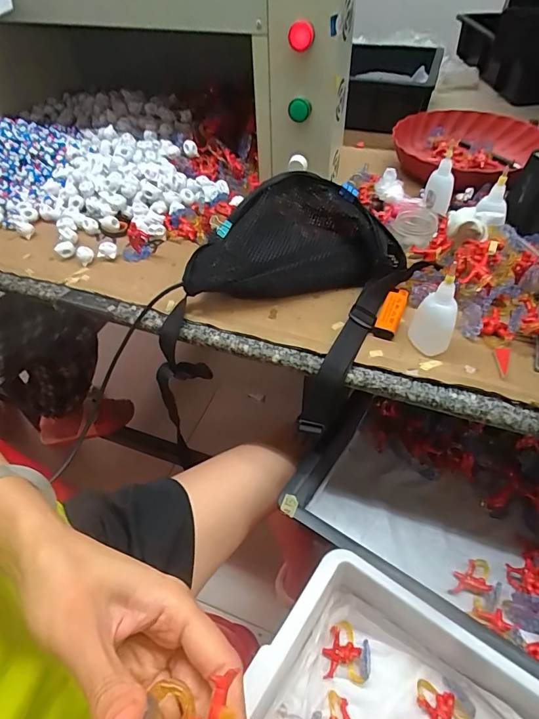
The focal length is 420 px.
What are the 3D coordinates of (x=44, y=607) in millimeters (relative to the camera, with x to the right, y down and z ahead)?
(-105, 115, 195)

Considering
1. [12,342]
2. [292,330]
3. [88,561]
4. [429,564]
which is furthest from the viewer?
[12,342]

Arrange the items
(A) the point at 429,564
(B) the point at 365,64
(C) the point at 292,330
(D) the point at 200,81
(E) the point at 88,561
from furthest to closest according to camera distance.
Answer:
(B) the point at 365,64, (D) the point at 200,81, (A) the point at 429,564, (C) the point at 292,330, (E) the point at 88,561

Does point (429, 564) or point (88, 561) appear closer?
point (88, 561)

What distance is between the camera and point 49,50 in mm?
932

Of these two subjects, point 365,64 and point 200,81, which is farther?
point 365,64

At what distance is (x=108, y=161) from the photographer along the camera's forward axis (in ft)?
2.300

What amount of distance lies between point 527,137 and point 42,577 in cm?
92.3

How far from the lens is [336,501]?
23.52 inches

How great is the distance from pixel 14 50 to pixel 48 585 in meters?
1.122

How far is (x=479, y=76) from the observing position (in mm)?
1179

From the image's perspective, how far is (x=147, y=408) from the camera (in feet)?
5.444

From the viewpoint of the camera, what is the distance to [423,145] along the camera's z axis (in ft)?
2.719

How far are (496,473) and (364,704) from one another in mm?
334

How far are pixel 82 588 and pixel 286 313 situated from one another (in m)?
0.358

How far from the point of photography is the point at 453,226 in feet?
1.735

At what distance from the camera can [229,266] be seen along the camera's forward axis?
19.01 inches

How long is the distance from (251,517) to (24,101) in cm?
98.8

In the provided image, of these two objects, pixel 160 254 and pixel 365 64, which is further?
pixel 365 64

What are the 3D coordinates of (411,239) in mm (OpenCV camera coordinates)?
(192, -161, 566)

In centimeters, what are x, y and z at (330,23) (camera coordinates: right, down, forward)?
(7.8, -43.4, 54.1)

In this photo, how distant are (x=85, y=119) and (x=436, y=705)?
1140 mm

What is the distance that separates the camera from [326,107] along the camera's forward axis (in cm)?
58.6
